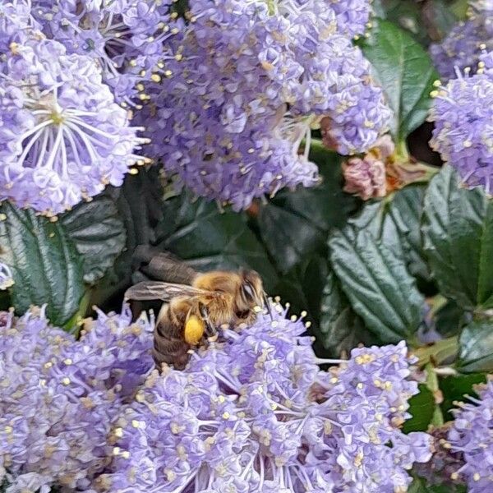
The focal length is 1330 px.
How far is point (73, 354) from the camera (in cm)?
14.1
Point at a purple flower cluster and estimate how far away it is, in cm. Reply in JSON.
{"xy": [269, 421], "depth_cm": 13.1}
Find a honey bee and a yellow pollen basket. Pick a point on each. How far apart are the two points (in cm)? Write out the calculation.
Honey bee: at (197, 306), depth ≈ 13.9 cm
Yellow pollen basket: at (194, 329), depth ≈ 13.8 cm
Offset in the image plane ≈ 0.2 cm
Depth offset = 13.9 − 13.8 = 0.1 cm
Total distance = √(offset in the image plane² + depth offset²) = √(0.2² + 0.1²) = 0.2 cm
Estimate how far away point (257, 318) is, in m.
0.139
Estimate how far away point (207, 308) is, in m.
0.139
